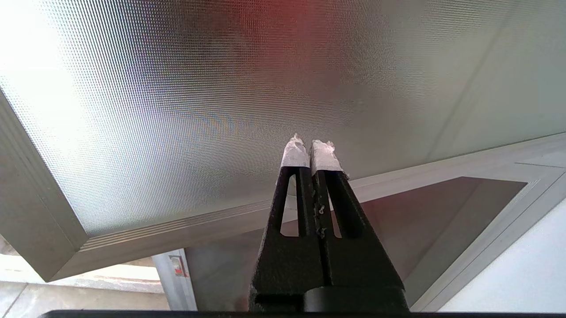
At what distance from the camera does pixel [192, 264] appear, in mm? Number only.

593

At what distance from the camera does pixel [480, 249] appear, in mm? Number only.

538

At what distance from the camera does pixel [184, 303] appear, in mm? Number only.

713

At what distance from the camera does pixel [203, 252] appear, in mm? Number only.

563

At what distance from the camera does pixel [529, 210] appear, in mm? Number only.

448

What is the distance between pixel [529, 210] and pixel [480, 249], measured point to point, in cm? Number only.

13

